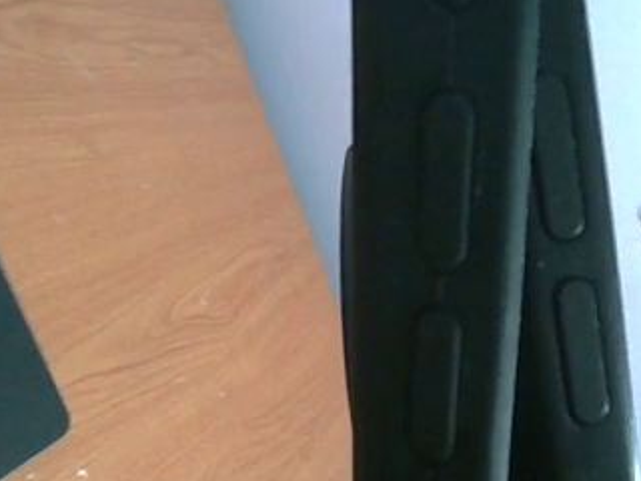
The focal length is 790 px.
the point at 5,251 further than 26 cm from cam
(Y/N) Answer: Y
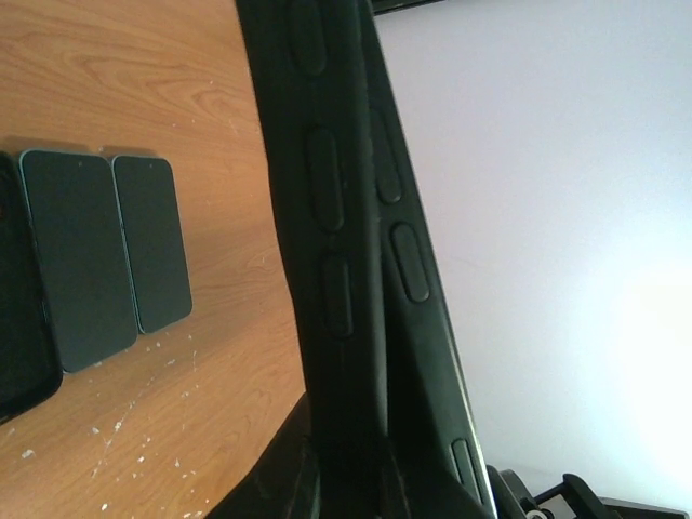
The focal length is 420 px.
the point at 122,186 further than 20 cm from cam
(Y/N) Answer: Y
